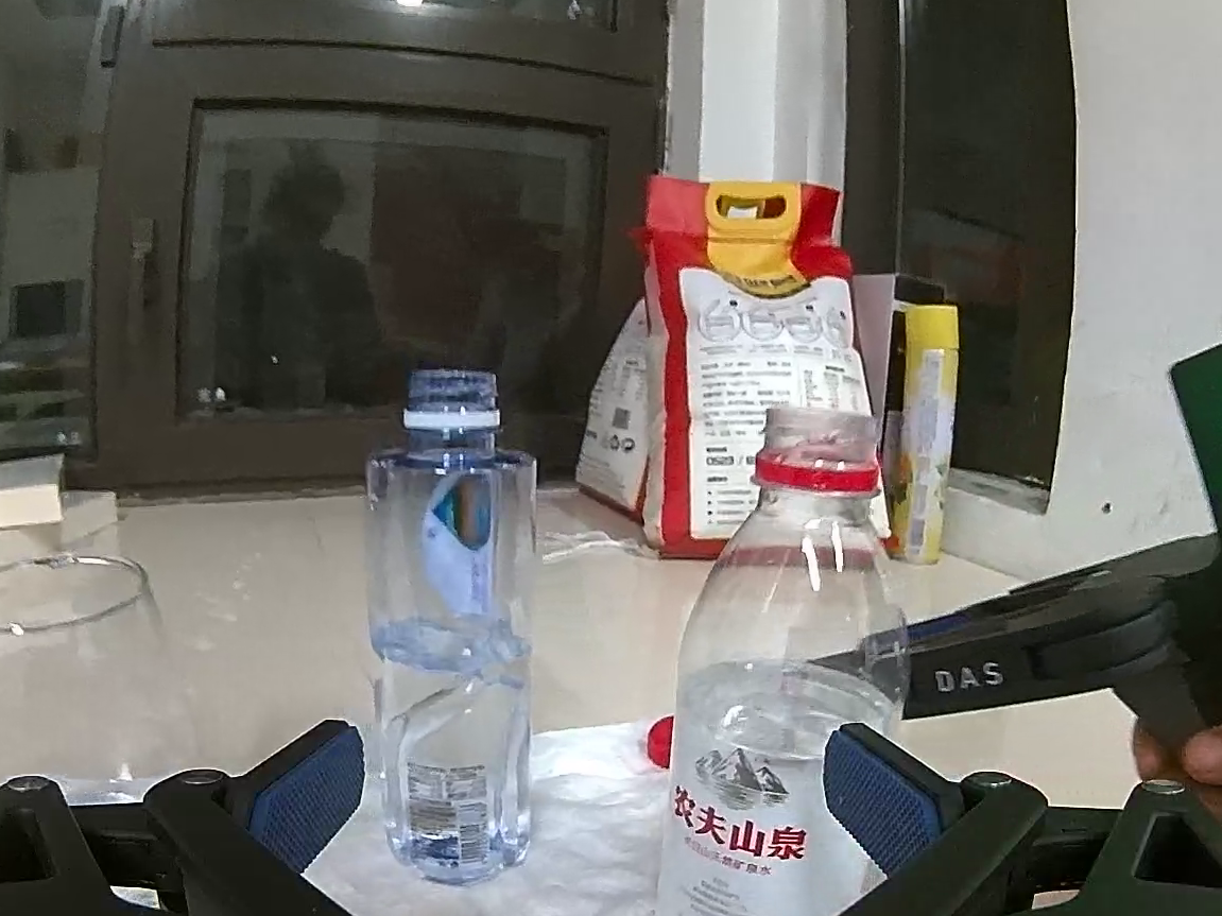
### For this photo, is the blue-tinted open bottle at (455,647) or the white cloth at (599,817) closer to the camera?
The blue-tinted open bottle.

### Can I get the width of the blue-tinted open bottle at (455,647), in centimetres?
5.3 cm.

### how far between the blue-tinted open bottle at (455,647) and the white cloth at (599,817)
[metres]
0.110 m.

